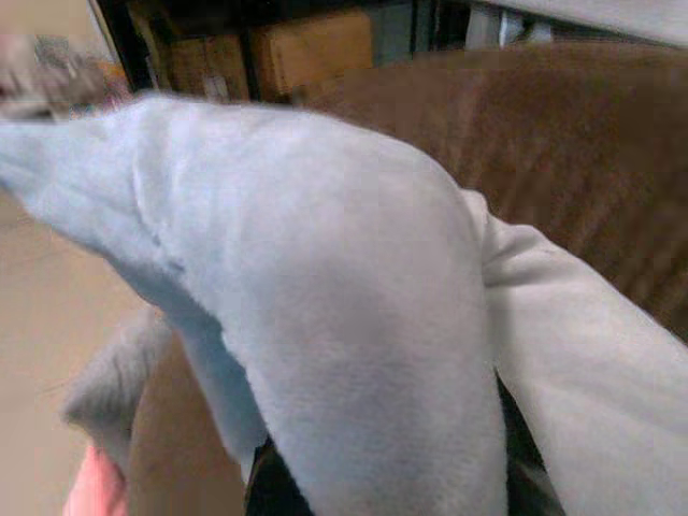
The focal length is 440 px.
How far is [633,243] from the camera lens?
41.5 centimetres

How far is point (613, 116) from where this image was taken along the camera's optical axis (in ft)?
1.462

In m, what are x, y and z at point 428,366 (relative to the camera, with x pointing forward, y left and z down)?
(0.059, -0.012, 0.015)

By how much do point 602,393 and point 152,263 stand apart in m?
0.094

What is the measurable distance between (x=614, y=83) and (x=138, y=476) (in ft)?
2.194

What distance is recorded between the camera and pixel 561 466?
0.083 metres

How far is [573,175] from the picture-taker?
0.463m

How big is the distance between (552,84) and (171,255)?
1.742ft

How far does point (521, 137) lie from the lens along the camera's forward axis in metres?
0.507

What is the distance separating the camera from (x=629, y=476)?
0.080 m

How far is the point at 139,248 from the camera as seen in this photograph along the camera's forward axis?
0.085 meters

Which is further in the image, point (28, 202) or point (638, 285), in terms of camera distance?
point (638, 285)

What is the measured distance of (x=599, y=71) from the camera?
1.545 ft

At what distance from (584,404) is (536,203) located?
17.52 inches

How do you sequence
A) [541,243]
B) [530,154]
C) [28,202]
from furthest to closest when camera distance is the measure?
1. [530,154]
2. [541,243]
3. [28,202]

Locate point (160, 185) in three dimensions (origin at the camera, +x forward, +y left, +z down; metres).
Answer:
(0.082, 0.034, -0.013)

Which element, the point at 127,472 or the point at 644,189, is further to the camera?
the point at 127,472

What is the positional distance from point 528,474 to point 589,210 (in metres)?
0.449

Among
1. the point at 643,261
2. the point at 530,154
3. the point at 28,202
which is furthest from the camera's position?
the point at 530,154

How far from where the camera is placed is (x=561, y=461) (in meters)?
0.084

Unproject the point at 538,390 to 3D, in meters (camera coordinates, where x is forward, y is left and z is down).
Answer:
(0.094, -0.042, 0.030)

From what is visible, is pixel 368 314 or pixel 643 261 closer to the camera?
pixel 368 314

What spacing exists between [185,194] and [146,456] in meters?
0.529
